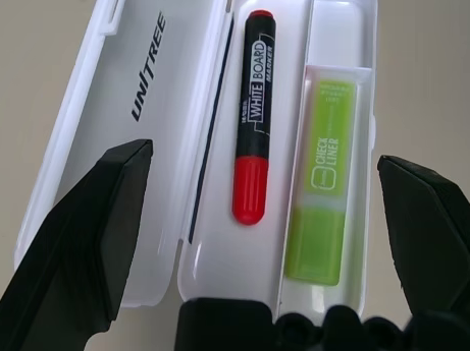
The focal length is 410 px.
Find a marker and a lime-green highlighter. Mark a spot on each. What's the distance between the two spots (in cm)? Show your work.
Marker: at (253, 138), depth ≈ 21.0 cm
Lime-green highlighter: at (316, 230), depth ≈ 19.1 cm
Difference in the image plane ≈ 5.3 cm
Depth difference = 21.0 - 19.1 = 1.9 cm
Distance = √(difference in the image plane² + depth difference²) = √(5.3² + 1.9²) = 5.6 cm
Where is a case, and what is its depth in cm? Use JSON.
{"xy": [155, 75], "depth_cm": 18.7}
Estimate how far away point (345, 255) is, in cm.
19.6
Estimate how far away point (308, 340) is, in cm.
6.1
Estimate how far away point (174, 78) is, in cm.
20.2
